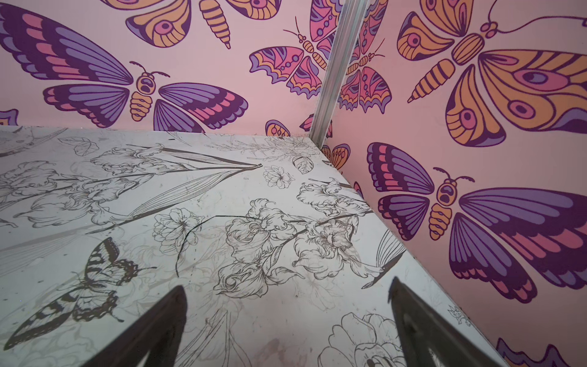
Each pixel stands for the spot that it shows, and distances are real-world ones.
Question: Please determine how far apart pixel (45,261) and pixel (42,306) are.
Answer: 4.4 cm

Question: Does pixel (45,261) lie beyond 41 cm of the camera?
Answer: no

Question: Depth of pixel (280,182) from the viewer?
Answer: 35.8 cm

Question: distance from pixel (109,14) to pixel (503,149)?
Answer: 58.1 cm

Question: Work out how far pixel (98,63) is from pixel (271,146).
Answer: 32.6 cm

